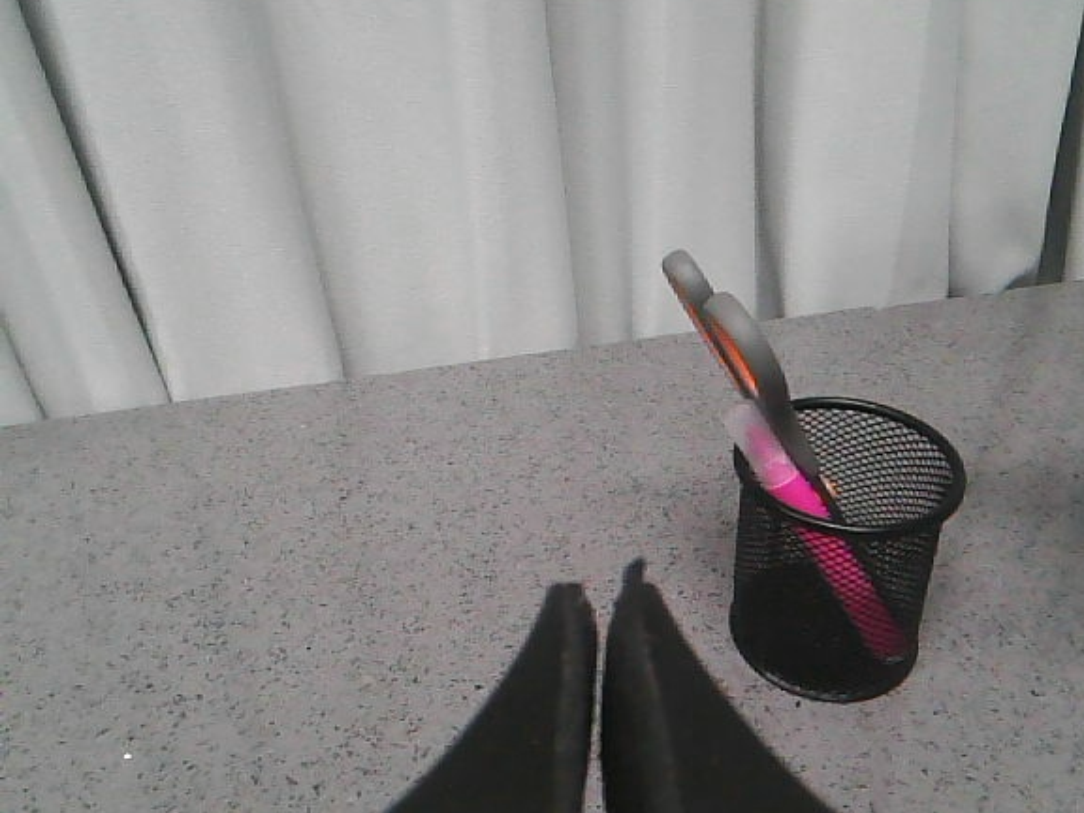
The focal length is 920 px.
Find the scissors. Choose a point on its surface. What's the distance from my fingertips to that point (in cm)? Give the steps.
Where the fingertips would meet: pixel (600, 649), depth ≈ 11.6 cm
Scissors: pixel (734, 337), depth ≈ 32.5 cm
Forward = object depth - fingertip depth = 32.5 - 11.6 = 20.9 cm
Right of the fingertips ≈ 4.6 cm
Down from the fingertips ≈ -5.0 cm
Distance = √(forward² + right² + down²) = √(20.9² + 4.6² + (-5.0)²) = 22.0 cm
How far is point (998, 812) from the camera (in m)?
0.342
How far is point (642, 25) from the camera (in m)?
0.539
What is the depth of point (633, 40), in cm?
54.7
